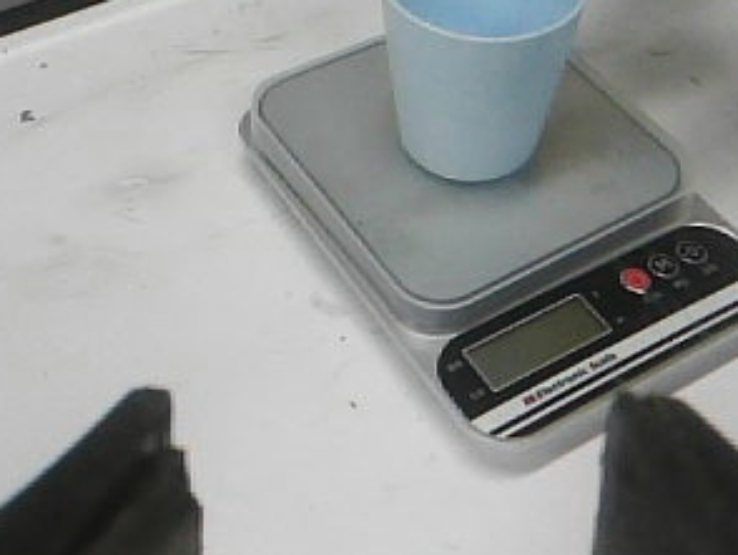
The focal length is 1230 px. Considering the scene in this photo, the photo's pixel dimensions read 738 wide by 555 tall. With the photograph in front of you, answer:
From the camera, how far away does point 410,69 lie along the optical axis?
438 mm

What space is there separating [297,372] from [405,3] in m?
0.144

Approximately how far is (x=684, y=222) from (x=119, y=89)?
0.869 ft

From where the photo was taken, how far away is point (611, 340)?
449 mm

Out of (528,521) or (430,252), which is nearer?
(528,521)

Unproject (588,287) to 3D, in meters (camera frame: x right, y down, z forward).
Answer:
(0.083, 0.004, 0.463)

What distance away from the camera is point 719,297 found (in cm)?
46.3

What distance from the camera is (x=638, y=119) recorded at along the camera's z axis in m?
0.506

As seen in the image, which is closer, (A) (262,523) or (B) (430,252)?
(A) (262,523)

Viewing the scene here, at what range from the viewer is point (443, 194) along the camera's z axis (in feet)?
1.557

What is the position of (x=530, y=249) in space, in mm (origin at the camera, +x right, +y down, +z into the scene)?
(61, -10, 458)

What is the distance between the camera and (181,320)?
48.4cm

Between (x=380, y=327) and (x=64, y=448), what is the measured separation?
12.4cm

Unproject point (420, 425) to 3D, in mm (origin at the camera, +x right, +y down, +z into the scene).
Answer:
(19, 54, 451)

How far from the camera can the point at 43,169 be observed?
539 millimetres

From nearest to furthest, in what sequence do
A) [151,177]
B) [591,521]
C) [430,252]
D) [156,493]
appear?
1. [156,493]
2. [591,521]
3. [430,252]
4. [151,177]

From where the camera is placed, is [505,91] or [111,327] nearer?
[505,91]

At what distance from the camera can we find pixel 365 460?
0.442 meters

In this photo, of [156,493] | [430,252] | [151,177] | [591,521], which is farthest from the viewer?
[151,177]

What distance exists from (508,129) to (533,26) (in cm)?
4.2

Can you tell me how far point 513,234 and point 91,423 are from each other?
0.554 ft

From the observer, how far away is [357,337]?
1.565ft

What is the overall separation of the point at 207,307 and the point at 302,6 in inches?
7.79
